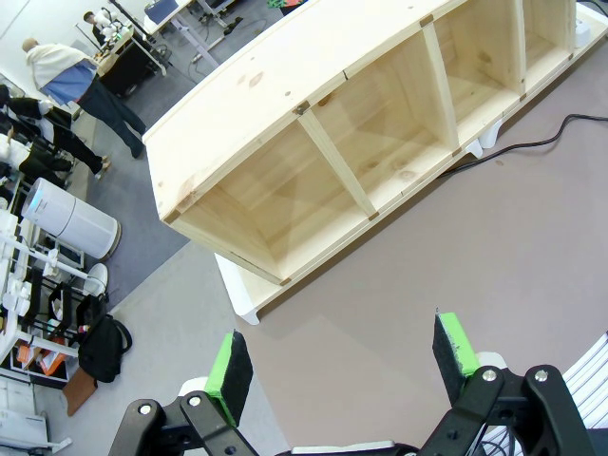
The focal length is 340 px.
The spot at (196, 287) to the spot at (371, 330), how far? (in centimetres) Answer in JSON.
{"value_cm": 150.8}

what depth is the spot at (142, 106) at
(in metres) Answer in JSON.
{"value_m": 3.235}

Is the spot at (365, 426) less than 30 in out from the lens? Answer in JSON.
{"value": true}

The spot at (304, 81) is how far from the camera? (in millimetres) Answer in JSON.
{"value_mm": 370}

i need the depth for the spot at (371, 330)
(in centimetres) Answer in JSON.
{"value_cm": 55.4}

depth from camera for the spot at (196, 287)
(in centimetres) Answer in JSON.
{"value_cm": 187.0}

